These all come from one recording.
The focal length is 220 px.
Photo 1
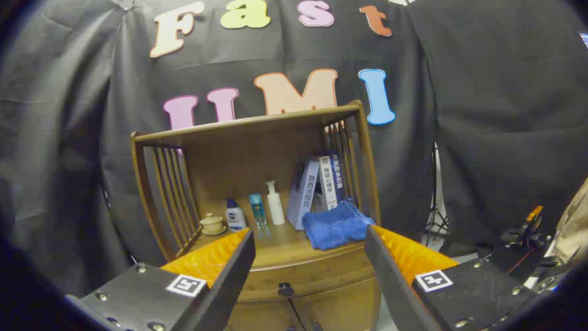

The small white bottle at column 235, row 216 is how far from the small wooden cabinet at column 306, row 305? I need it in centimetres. 40.4 cm
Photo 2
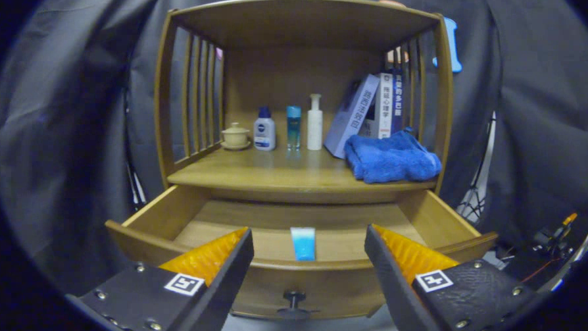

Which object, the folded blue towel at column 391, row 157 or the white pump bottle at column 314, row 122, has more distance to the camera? the white pump bottle
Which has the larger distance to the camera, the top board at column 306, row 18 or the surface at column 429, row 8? the surface at column 429, row 8
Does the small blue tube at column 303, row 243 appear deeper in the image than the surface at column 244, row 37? no
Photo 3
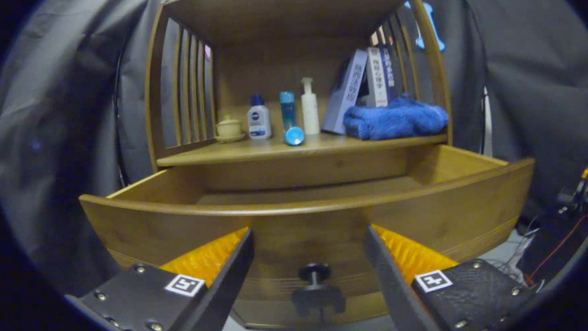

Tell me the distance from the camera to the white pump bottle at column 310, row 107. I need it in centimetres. 58.8 cm
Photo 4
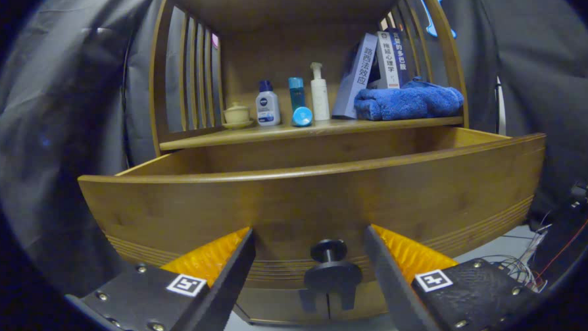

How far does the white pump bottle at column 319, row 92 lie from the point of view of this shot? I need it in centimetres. 55.6 cm
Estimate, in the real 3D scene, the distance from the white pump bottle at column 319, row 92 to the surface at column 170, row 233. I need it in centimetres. 52.8 cm
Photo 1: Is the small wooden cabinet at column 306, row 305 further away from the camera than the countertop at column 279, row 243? no
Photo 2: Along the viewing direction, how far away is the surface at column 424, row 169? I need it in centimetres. 33.4 cm
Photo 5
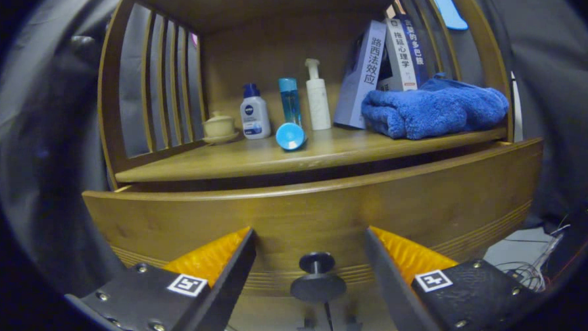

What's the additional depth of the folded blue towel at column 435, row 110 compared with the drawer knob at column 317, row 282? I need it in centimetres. 5.7 cm
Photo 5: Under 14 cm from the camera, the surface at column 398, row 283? yes
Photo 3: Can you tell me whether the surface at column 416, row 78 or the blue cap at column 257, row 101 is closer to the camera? the surface at column 416, row 78
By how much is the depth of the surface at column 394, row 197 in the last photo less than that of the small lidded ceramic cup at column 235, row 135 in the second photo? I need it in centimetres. 45.3 cm
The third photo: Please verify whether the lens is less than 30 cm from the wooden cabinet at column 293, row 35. no
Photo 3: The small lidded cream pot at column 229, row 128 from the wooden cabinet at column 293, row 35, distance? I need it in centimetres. 39.2 cm
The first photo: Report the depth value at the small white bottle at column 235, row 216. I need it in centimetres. 70.4 cm
